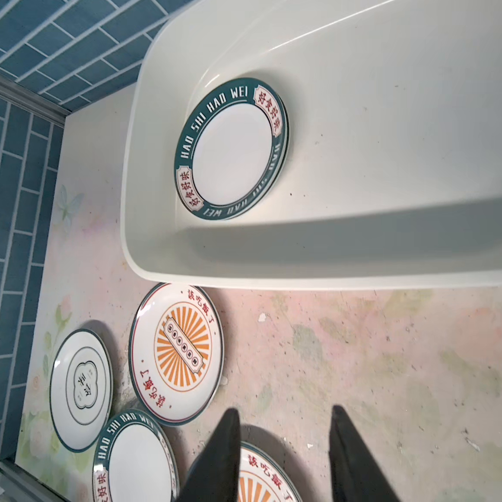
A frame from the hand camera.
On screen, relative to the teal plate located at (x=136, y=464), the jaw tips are higher.
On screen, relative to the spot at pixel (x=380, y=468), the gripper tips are higher.
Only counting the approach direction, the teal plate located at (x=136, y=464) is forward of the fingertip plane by 179 millimetres.
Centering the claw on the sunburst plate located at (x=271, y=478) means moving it 5 millimetres to the left and 263 millimetres down.
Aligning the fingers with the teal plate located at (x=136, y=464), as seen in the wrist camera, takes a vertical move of 350 millimetres down.
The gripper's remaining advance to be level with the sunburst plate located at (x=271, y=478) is 119 millimetres.
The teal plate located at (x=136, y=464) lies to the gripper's left.
